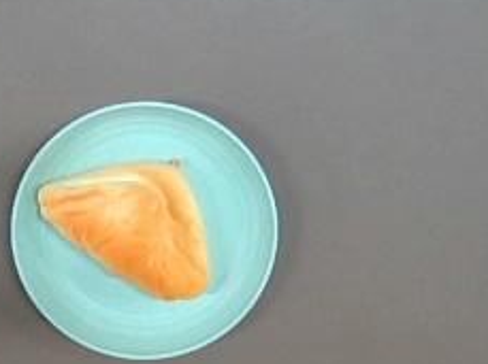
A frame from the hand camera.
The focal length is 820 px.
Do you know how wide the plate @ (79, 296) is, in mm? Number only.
201
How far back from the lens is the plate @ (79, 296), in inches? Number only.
25.0
